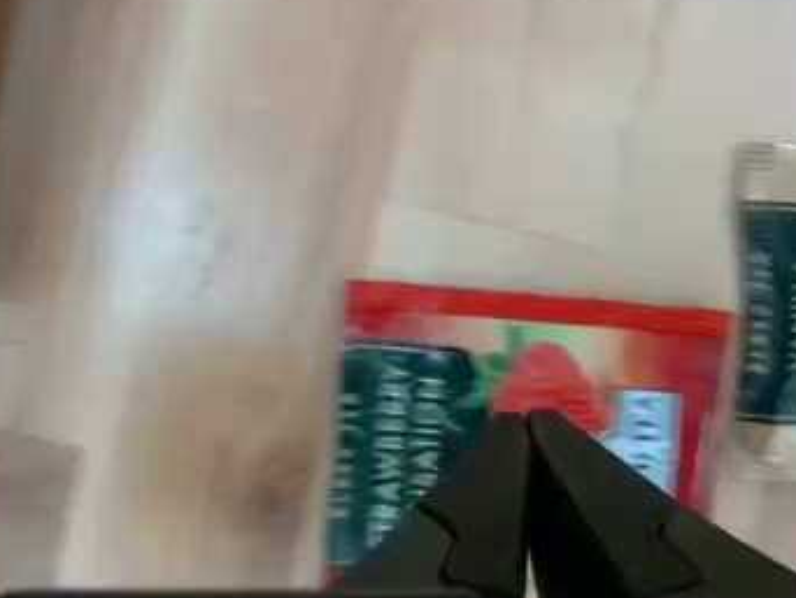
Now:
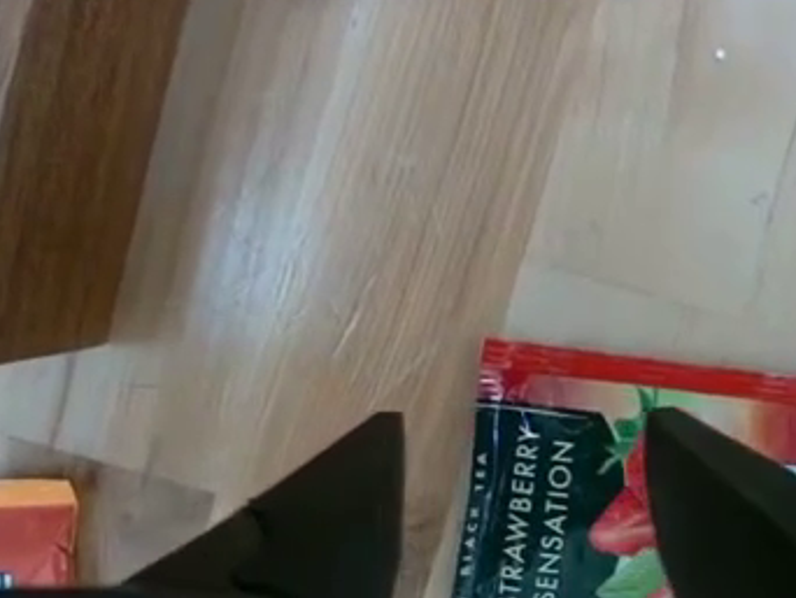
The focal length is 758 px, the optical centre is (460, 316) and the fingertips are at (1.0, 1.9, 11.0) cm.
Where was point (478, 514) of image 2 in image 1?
[349, 456]
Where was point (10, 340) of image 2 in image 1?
out of view
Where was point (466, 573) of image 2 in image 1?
[339, 516]
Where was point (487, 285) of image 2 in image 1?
[349, 225]
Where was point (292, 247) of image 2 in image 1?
[148, 195]
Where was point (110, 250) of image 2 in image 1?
out of view
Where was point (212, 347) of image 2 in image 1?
[73, 301]
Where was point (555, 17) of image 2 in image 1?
out of view
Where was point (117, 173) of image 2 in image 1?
out of view
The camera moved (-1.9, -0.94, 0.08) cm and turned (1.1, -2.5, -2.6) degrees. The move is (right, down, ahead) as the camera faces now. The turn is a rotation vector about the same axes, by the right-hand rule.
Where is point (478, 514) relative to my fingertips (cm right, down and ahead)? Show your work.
Same point in image 1: (349, 456)
Lens distortion: small
With the camera's turn undone = (349, 456) rotated by (-1.1, 2.5, 2.6) degrees = (376, 466)
Disparity in x = 376 − 478 = -102 px
Pixels from centre = 376 − 460 = -84 px
Depth = (focal length × move right − pixels from centre × move ahead) ÷ disparity = (758 × (-1.9) − (-84) × 0.08) ÷ (-102) = (-1440.2 − (-6.72)) ÷ (-102) = -1433.48 ÷ (-102) = 14.1 cm
Right of the camera = (x − centre x) × depth ÷ focal length = (478 − 460) × 14.1 ÷ 758 = 0.3 cm
Down from the camera = (y − centre y) × depth ÷ focal length = (514 − 316) × 14.1 ÷ 758 = 3.7 cm
Offset = (right, down, depth) − fingertips = (0.3, 3.7, 14.1) − (1.0, 1.9, 11.0) = (-0.7, 1.8, 3.1) cm
Between the fingers? no
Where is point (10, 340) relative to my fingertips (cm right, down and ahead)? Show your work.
Same point in image 1: out of view, so can't triangulate
Estimated depth ≈ 10.6 cm
Right of the camera = (x − centre x) × depth ÷ focal length = (10 − 460) × 10.6 ÷ 758 = -6.3 cm
Down from the camera = (y − centre y) × depth ÷ focal length = (340 − 316) × 10.6 ÷ 758 = 0.3 cm
Offset = (right, down, depth) − fingertips = (-6.3, 0.3, 10.6) − (1.0, 1.9, 11.0) = (-7.3, -1.6, -0.4) cm
Between the fingers? no
